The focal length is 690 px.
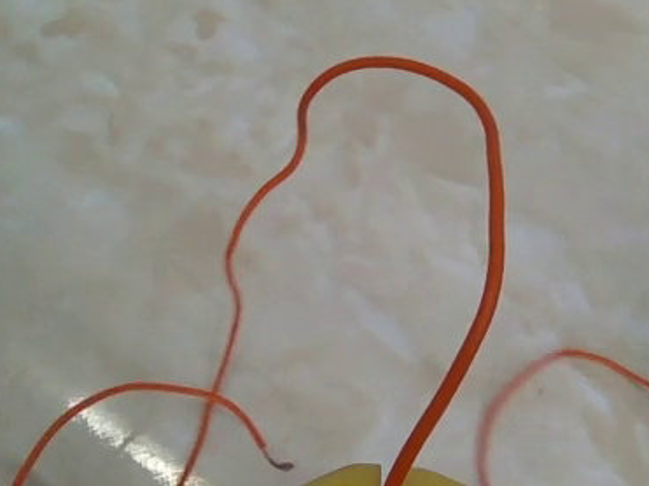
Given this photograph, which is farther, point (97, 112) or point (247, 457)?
point (97, 112)

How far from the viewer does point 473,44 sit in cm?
26.2

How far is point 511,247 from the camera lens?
0.761 ft

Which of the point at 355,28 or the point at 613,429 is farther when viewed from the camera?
the point at 355,28

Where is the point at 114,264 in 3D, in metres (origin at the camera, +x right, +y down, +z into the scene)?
(-0.064, 0.007, 0.216)

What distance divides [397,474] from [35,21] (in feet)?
0.716

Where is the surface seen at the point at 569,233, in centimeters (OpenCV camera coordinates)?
(8.6, -0.3, 23.6)

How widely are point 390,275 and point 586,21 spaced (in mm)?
140

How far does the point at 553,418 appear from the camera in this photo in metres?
0.212

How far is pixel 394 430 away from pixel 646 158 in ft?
0.465

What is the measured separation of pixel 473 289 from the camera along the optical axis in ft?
0.737

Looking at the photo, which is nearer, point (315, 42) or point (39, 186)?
point (39, 186)

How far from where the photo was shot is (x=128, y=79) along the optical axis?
0.240 meters

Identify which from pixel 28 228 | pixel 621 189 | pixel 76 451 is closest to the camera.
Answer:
pixel 76 451

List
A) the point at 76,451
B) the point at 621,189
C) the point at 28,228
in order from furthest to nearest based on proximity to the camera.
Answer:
the point at 621,189 → the point at 28,228 → the point at 76,451

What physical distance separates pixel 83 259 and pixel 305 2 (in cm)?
12.4

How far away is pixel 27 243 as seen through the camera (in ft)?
0.706

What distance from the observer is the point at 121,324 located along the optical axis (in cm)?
20.9

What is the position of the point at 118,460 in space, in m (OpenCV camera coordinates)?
(-0.057, 0.061, 0.195)

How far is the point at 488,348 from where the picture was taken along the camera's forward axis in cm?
21.8

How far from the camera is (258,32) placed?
0.253 m

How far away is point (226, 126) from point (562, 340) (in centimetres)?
13.3

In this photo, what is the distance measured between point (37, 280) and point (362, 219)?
4.00 inches
